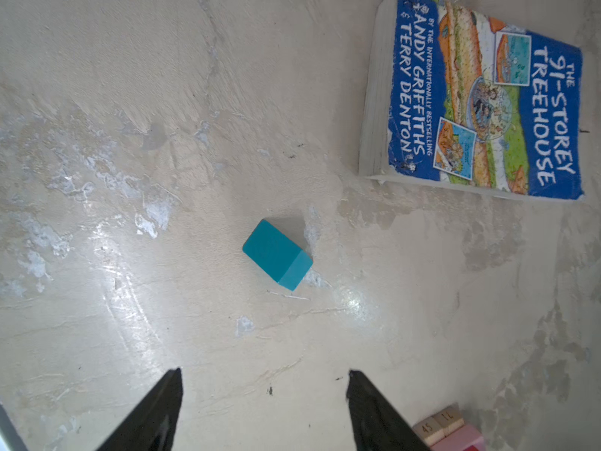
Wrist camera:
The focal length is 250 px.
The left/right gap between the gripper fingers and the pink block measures twenty centimetres to the right.
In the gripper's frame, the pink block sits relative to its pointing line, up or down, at twenty-one centimetres down.
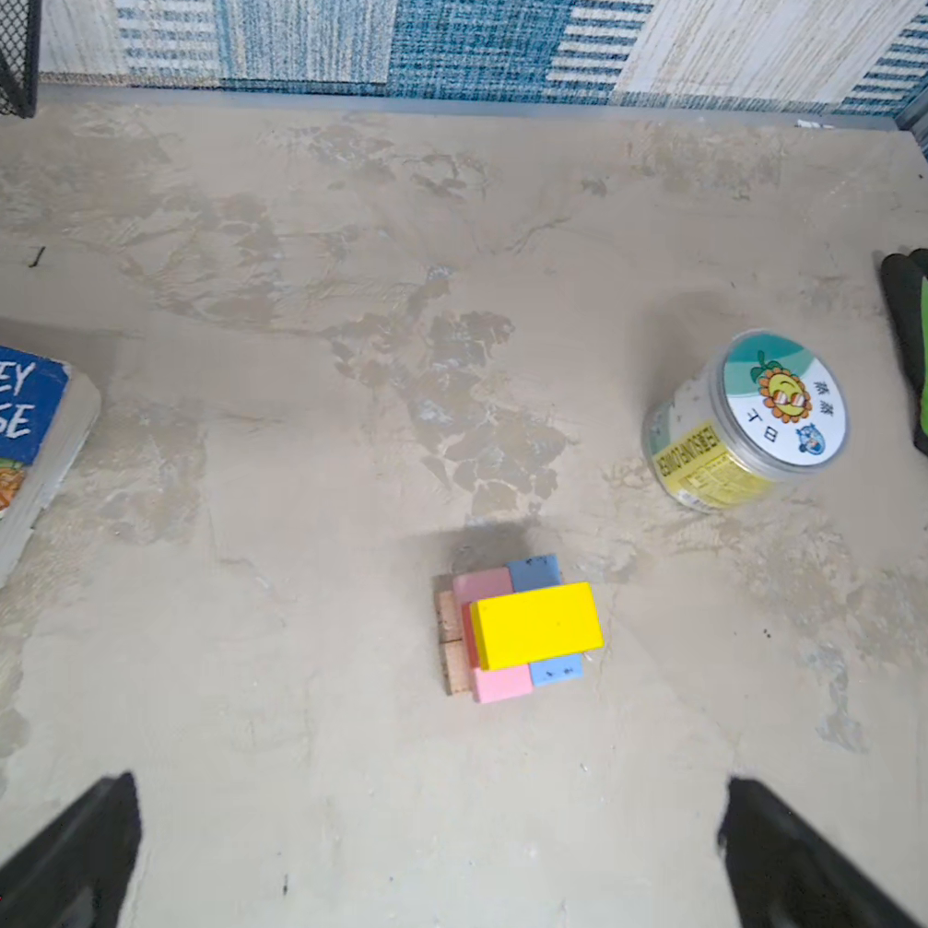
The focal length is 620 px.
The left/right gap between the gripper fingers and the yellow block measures five centimetres to the right.
